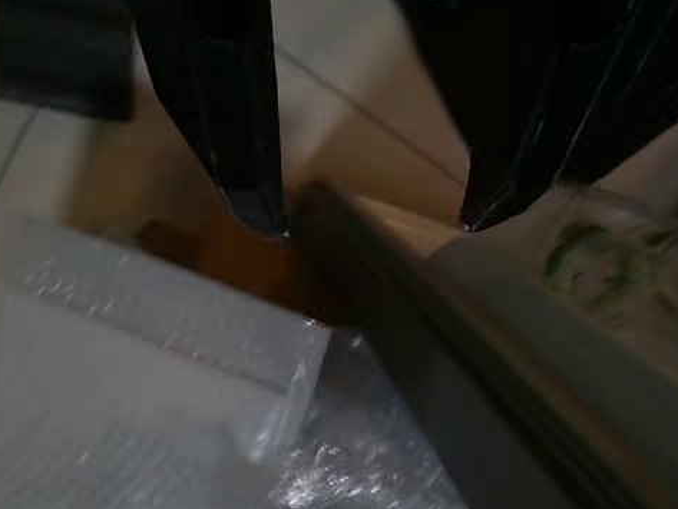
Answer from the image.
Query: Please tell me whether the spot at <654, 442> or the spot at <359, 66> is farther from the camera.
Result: the spot at <359, 66>
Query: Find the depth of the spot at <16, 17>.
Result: roughly 0.568m
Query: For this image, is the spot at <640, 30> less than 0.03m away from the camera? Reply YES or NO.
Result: NO
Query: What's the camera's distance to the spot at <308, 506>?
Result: roughly 0.354m
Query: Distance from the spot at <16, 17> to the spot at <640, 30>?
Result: roughly 0.647m
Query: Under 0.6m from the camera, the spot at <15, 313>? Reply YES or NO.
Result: YES
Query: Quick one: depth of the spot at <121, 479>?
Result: roughly 0.345m
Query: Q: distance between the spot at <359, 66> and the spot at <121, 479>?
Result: roughly 0.525m
